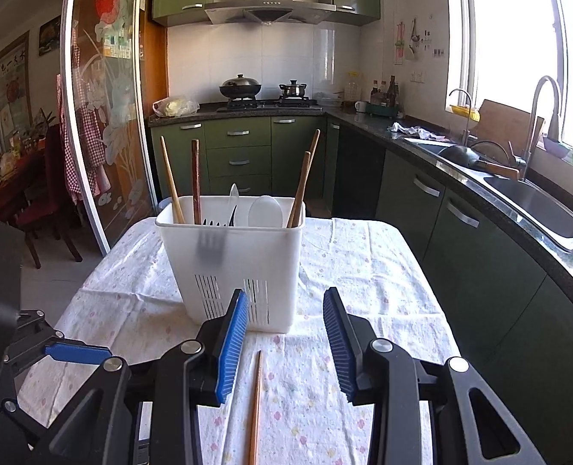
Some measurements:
The small table near (374, 251) is how far from the camera? Round it.
about 0.47 m
How far does the white slotted utensil holder near (237, 260) lie from the point of view of this shot? Round it.
about 0.25 m
Need depth of the point at (129, 177) from the camera. Round it.
about 1.41 m
Give the depth of the point at (133, 354) relative to the camera. Round it.
about 0.27 m
Between the point at (303, 22) and the point at (450, 93), which is further from where the shot was taken?
the point at (303, 22)
Is the point at (411, 261) in front of the point at (88, 144), as seen from the camera?
yes
